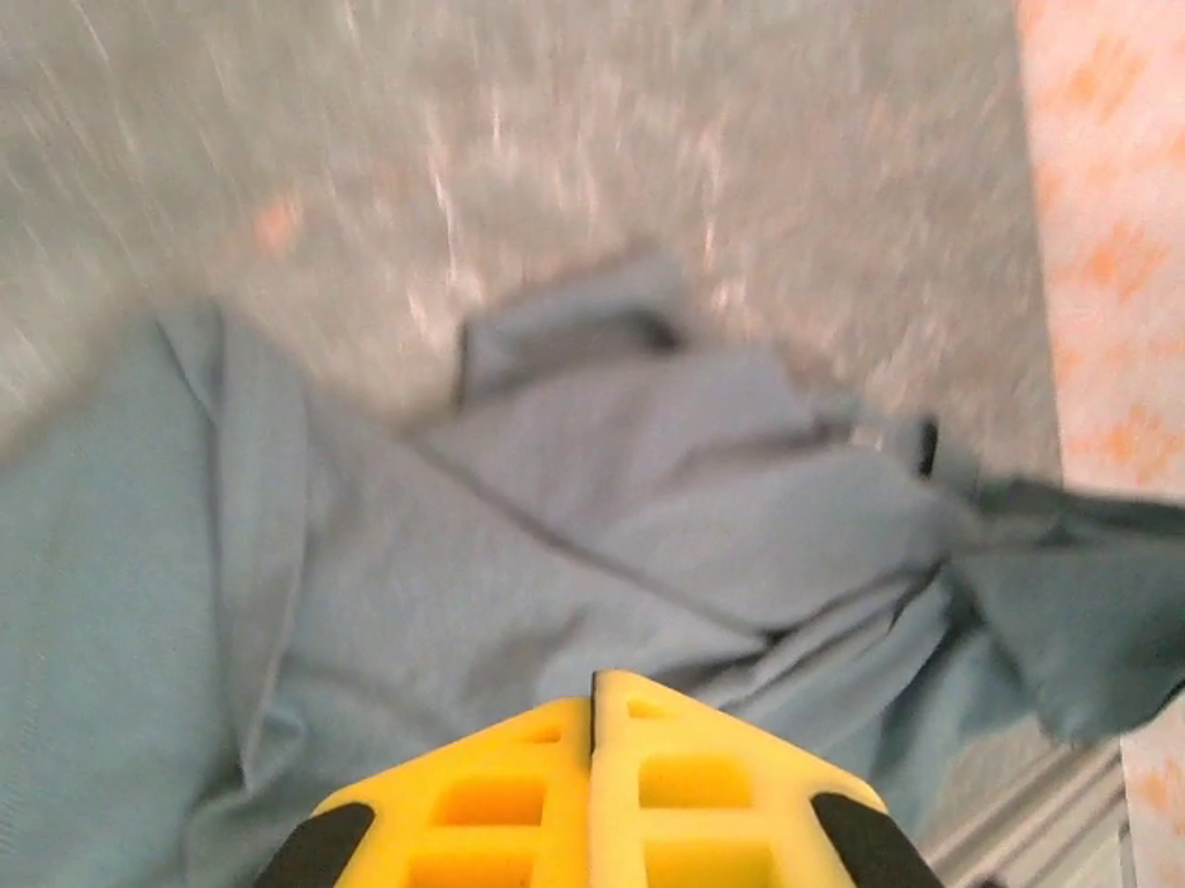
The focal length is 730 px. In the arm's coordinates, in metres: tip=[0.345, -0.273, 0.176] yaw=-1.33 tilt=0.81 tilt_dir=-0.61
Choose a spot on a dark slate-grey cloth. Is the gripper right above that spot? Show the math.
Dark slate-grey cloth: at (273, 596)
Where the gripper would land: (268, 578)
Offset right in the image ≈ 0.001 m
Offset up in the image ≈ -0.007 m
Image right, in the arm's axes = (cos(yaw), sin(yaw)) = (cos(-1.33), sin(-1.33)) = (0.238, -0.971)
Image up, in the arm's axes = (-sin(yaw), cos(yaw)) = (0.971, 0.238)
Move = offset right × image right + offset up × image up = 0.001 × (0.238, -0.971) + (-0.007) × (0.971, 0.238) = (-0.007, -0.003) m
Goal = tip + move = (0.345, -0.273) + (-0.007, -0.003) = (0.338, -0.276) m
Length of the move = √((-0.007)² + (-0.003)²) = 0.008 m
Lined up (within 0.02 m)? 0.008 < 0.02, so yes
